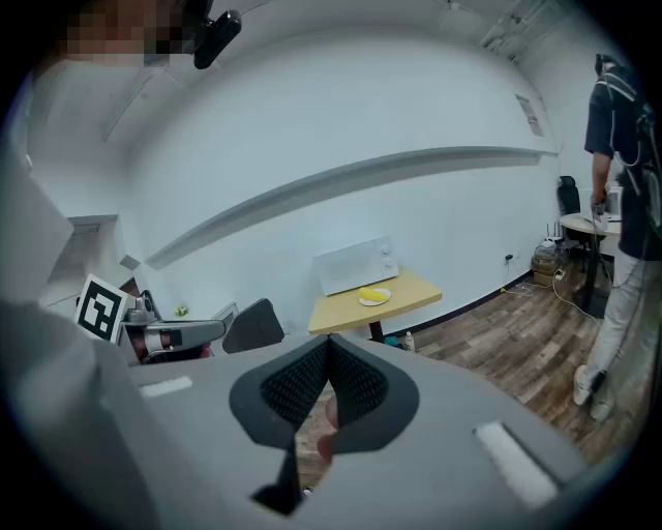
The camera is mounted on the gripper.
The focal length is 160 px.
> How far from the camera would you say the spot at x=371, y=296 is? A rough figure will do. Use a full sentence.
The spot at x=371, y=296 lies at roughly 2 ft from the camera.
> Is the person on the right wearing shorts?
No, long light-coloured pants
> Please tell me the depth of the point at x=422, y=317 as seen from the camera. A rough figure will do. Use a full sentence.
The camera is separated from the point at x=422, y=317 by 4 ft.
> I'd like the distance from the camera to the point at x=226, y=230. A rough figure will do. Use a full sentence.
The point at x=226, y=230 lies at roughly 4 ft from the camera.
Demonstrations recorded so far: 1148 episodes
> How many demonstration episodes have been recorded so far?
1148 episodes
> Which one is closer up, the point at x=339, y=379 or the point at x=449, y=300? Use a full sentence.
In the depth comparison of the point at x=339, y=379 and the point at x=449, y=300, the closer one is the point at x=339, y=379.
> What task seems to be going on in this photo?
A gripper seems to be approaching a table to handle a yellow item on a plate by a microwave.
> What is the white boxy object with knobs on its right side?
A microwave
